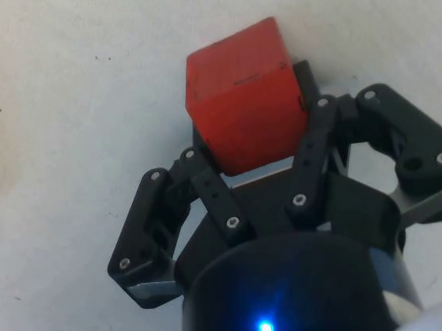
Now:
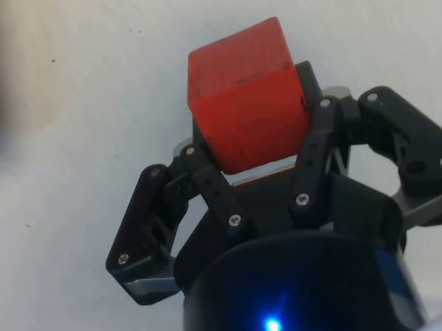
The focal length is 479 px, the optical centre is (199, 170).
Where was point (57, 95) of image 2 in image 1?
[14, 151]
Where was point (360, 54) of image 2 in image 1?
[436, 48]
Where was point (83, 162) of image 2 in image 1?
[67, 224]
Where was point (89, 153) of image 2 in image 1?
[73, 214]
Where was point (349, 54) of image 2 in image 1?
[420, 50]
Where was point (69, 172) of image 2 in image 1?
[53, 237]
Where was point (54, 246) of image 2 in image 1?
[53, 315]
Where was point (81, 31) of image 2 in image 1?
[28, 68]
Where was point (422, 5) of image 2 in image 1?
out of view
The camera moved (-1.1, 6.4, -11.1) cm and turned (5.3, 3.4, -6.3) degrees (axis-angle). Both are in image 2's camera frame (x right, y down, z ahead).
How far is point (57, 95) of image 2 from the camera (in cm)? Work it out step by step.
Same point in image 1: (14, 151)
Lens distortion: small
Corrected for the turn = (14, 151) rotated by (-5.3, -3.4, 6.3) degrees = (-18, 173)
Disparity in y = 173 - 95 = 78 px
Pixels from centre = 173 - 170 = 3 px
Depth = (focal length * move down - pixels from centre * move ahead) / disparity = (479 * 6.4 - 3 * (-11.1)) / 78 = (3065.6 - (-33.3)) / 78 = 3098.9 / 78 = 39.7 cm
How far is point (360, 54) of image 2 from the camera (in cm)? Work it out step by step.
Same point in image 1: (436, 48)
Lens distortion: small
Corrected for the turn = (436, 48) rotated by (-5.3, -3.4, 6.3) degrees = (407, 121)
Disparity in y = 121 - 54 = 67 px
Pixels from centre = 121 - 170 = -49 px
Depth = (focal length * move down - pixels from centre * move ahead) / disparity = (479 * 6.4 - (-49) * (-11.1)) / 67 = (3065.6 - 543.9) / 67 = 2521.7 / 67 = 37.6 cm
